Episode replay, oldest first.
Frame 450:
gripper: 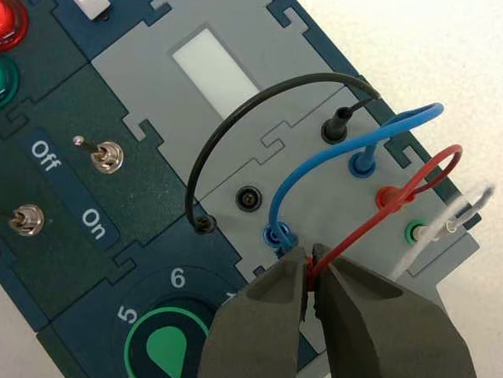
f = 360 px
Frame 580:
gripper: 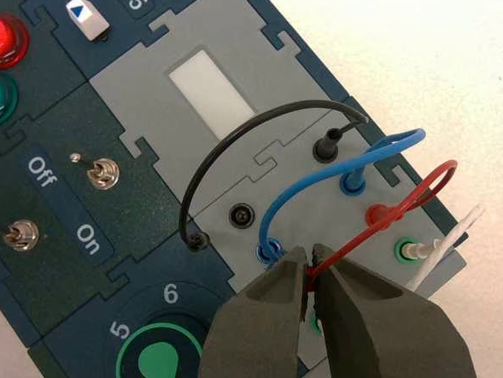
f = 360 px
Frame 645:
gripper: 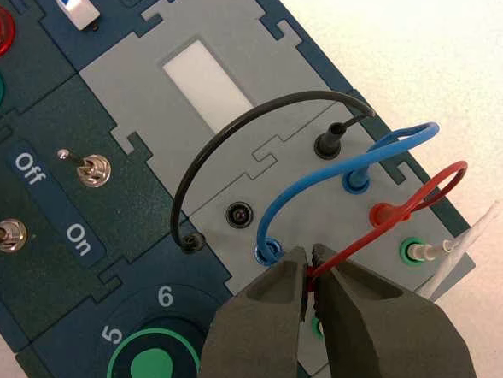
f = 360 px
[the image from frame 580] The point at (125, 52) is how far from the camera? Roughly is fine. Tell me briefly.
Depth: 21 cm.

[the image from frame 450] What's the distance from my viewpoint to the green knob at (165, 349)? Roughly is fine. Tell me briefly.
17 cm.

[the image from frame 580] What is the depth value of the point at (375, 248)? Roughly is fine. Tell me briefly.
It's about 18 cm away.

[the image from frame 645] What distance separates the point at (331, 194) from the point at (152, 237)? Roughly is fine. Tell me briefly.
approx 9 cm

